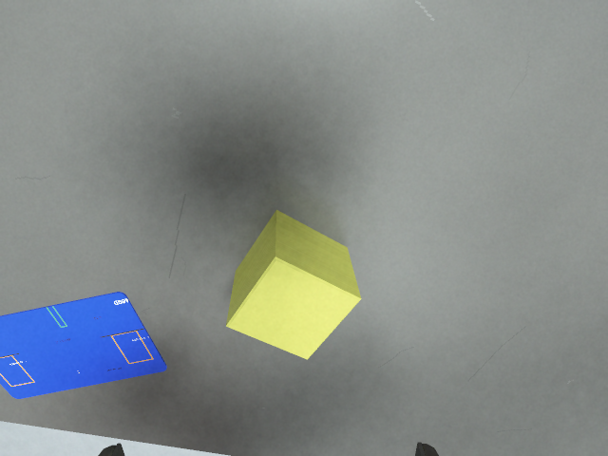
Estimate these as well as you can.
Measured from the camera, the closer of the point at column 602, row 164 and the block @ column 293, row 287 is the block @ column 293, row 287.
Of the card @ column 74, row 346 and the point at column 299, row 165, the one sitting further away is the card @ column 74, row 346.
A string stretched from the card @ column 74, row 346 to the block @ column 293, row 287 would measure 13cm.
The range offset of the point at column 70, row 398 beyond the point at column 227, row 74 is 8cm.
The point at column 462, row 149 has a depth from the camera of 15cm.
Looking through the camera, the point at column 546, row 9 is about 13cm away.
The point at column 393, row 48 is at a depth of 13cm.
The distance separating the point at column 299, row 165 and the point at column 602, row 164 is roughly 12cm.
